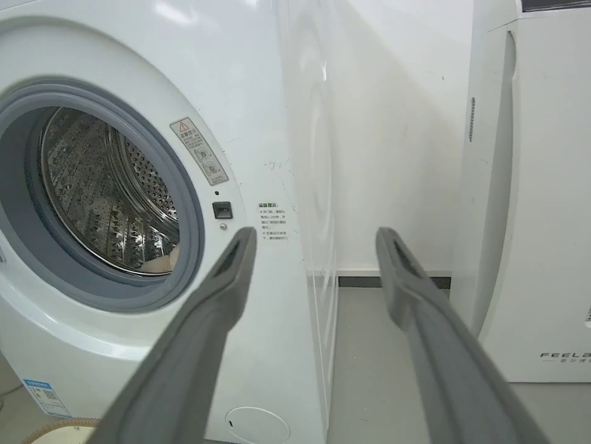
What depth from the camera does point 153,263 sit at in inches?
25.50

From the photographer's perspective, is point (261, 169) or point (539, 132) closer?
point (261, 169)

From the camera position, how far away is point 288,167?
0.321 m

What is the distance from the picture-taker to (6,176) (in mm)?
449

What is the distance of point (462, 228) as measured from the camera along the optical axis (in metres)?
0.628

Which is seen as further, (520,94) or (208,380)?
(520,94)

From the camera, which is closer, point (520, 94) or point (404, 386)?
point (520, 94)

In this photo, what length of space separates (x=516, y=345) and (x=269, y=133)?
604 millimetres

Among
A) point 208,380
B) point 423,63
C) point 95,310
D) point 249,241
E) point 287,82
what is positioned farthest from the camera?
point 423,63

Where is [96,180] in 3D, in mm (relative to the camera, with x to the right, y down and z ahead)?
(-397, -82, 617)

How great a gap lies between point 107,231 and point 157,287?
297 mm

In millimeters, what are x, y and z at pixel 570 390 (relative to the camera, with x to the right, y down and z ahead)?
(562, 346, 571)

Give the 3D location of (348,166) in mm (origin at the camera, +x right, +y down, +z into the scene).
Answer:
(150, -156, 846)

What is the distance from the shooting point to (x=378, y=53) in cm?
72.5

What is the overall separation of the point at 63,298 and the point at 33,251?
0.286 ft

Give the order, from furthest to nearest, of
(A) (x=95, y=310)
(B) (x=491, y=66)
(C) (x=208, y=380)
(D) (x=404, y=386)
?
(D) (x=404, y=386), (A) (x=95, y=310), (B) (x=491, y=66), (C) (x=208, y=380)

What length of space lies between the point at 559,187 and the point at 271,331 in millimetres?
466

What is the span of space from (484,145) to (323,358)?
17.70 inches

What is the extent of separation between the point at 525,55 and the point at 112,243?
0.796 metres

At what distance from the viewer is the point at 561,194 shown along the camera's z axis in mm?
418

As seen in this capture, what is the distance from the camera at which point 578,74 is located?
0.359 meters

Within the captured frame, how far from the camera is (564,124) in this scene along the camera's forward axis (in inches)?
15.18

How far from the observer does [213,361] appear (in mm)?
73
